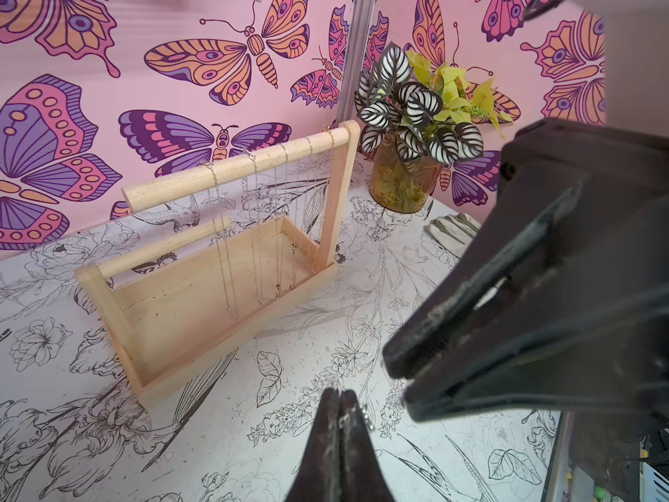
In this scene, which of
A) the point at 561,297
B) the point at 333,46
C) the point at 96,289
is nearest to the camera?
the point at 561,297

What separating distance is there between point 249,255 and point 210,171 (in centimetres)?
28.2

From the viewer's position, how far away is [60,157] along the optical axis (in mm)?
436

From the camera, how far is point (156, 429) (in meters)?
0.315

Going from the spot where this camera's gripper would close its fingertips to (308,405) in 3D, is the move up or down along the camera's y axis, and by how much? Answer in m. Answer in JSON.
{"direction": "down", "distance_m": 0.130}

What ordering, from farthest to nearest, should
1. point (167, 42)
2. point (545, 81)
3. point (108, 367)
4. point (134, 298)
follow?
1. point (545, 81)
2. point (167, 42)
3. point (134, 298)
4. point (108, 367)

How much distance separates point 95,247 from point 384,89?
0.531m

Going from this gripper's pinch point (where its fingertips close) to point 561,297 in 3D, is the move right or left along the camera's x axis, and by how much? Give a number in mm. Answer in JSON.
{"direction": "right", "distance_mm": 55}

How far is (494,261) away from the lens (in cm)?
8.5

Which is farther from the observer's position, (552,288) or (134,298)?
(134,298)

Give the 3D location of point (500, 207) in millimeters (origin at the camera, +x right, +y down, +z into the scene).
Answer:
(56, -14, 94)

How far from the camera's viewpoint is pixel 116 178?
0.508 meters

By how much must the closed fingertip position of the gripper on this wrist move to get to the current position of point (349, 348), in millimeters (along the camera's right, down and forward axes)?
(19, 84, 317)

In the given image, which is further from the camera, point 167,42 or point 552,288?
point 167,42

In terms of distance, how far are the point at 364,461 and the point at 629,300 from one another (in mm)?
69

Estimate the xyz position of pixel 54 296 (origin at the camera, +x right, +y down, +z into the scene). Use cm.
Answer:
(-38.6, 5.9, 39.8)

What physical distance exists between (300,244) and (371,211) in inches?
8.14

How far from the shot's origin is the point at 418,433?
1.154ft

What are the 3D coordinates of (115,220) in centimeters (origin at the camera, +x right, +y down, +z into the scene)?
(-40.3, -5.3, 52.8)

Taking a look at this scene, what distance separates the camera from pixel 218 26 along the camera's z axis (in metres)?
0.496

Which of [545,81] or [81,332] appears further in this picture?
[545,81]

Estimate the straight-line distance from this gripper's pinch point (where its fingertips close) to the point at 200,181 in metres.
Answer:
0.196

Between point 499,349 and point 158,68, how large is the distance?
23.59 inches

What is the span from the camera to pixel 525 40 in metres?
0.513

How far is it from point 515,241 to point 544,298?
19 mm

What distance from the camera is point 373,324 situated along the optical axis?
1.465 ft

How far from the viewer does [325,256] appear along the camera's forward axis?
452 millimetres
